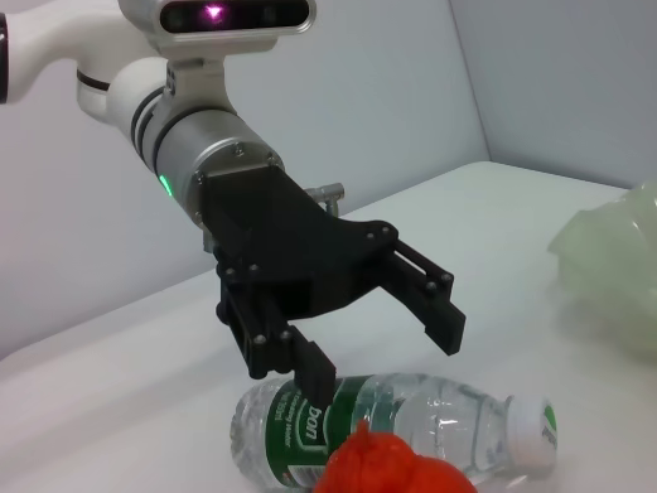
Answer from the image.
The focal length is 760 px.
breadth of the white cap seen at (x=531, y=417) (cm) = 2.4
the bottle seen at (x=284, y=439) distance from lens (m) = 0.389
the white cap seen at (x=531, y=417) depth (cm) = 36.3
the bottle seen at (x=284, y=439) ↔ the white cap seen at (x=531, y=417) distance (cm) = 12.5
